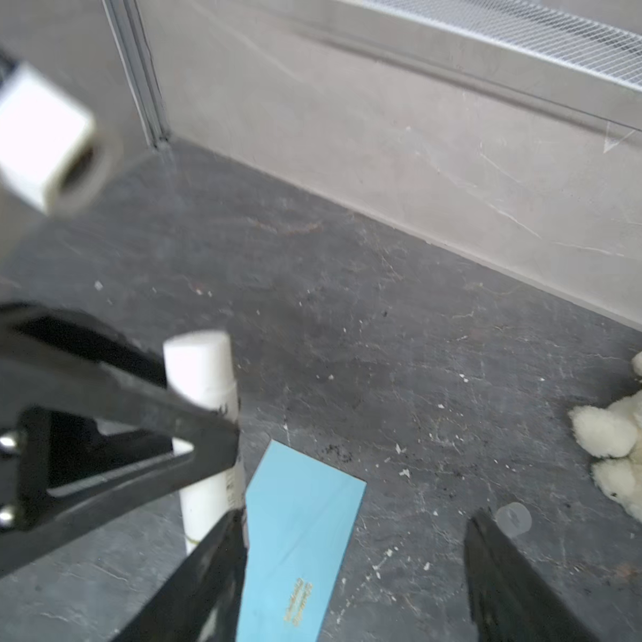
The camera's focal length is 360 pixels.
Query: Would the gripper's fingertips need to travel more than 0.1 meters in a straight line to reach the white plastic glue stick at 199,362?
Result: nope
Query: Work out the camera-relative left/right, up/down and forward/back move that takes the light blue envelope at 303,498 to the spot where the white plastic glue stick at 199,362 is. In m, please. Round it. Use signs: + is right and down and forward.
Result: (0.00, -0.15, -0.23)
